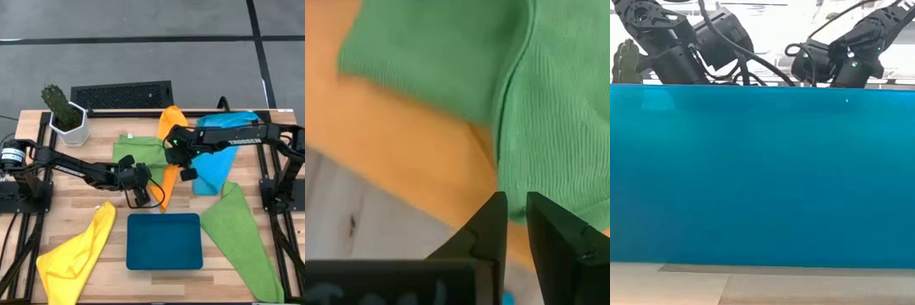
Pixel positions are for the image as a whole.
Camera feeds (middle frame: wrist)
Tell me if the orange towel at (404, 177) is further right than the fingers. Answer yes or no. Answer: no
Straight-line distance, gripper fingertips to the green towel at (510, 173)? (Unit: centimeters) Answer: 2.4
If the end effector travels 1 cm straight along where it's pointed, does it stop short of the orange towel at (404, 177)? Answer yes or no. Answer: yes
